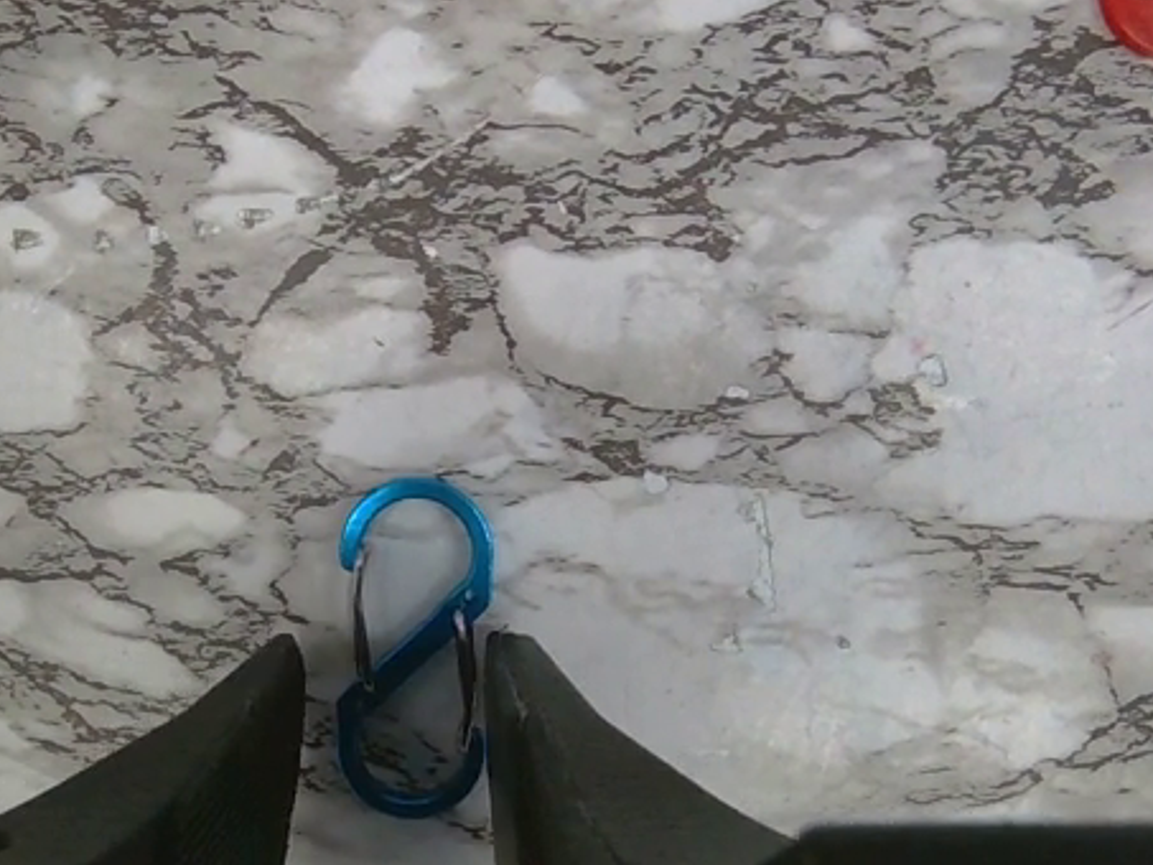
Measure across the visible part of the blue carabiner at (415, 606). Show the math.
Real size ≈ 5.3 cm
Edge pixels: (412, 818), (417, 479)
Apparent size = √((417 - 412)² + (818 - 479)²) = 339 px
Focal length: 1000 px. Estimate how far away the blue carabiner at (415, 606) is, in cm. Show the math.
Distance from the camera = focal length · real size / apparent size = 1000 · 5.3 / 339 = 15.6 cm
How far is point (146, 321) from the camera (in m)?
0.15
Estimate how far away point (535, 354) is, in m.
0.15
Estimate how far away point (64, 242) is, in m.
0.14
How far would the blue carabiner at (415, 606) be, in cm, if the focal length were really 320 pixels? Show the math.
Distance from the camera = focal length · real size / apparent size = 320 · 5.3 / 339 = 5.0 cm
